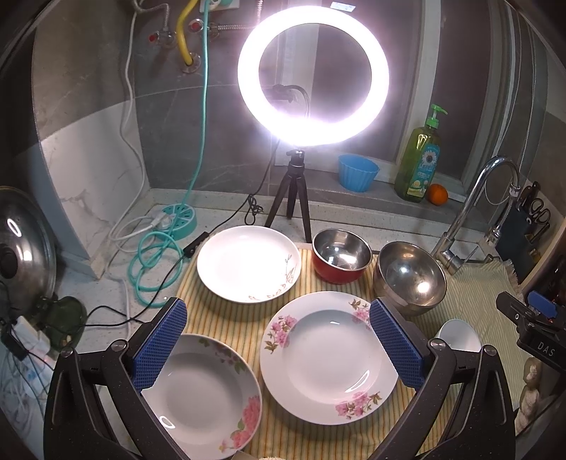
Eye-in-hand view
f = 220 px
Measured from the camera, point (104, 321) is 290mm away.
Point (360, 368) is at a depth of 253mm.
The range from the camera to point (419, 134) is 425mm.
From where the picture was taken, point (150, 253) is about 429mm away.
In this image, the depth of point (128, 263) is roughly 401mm.
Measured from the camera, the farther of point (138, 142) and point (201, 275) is point (138, 142).
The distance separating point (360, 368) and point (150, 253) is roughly 468mm.
